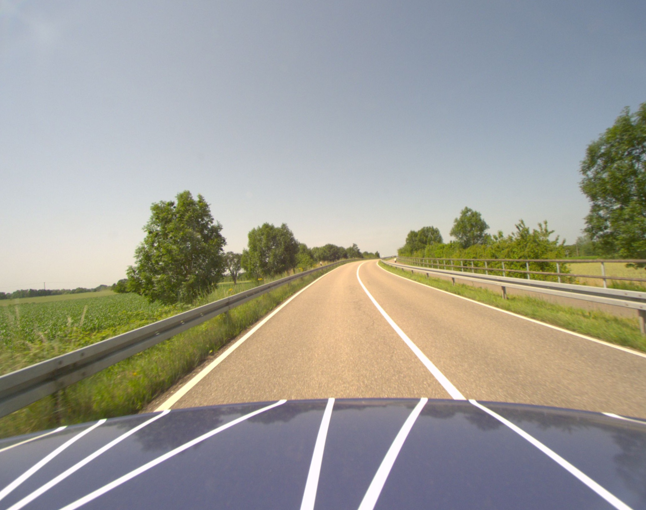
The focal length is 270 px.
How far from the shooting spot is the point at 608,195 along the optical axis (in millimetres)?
10375

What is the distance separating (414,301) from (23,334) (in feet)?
86.1

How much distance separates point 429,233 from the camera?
3881cm

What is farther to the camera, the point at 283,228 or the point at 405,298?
the point at 283,228

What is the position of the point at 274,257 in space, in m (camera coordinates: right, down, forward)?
(-4.65, 0.26, 26.31)

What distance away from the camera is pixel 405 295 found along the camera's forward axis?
10.6 metres

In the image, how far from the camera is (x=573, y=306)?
7.90 metres

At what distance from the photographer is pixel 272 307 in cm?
948

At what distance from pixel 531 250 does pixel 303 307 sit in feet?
47.1

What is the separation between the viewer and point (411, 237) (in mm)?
51782

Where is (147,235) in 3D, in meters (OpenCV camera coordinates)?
(-7.75, -0.85, 12.40)

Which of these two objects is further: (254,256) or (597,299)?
(254,256)

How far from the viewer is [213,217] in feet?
47.5

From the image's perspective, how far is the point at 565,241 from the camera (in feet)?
46.0

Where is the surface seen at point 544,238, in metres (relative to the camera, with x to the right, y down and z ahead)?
(12.88, -0.94, 15.54)

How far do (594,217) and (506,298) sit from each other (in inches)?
223

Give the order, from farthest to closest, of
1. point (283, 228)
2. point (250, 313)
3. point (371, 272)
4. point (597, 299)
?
1. point (283, 228)
2. point (371, 272)
3. point (250, 313)
4. point (597, 299)

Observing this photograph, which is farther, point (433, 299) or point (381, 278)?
point (381, 278)

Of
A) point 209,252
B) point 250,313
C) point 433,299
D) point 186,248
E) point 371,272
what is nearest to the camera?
point 250,313

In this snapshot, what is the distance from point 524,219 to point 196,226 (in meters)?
18.5

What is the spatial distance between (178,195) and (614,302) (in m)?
14.9

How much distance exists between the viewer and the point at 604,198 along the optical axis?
10.4 meters

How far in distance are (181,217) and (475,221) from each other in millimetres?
22853
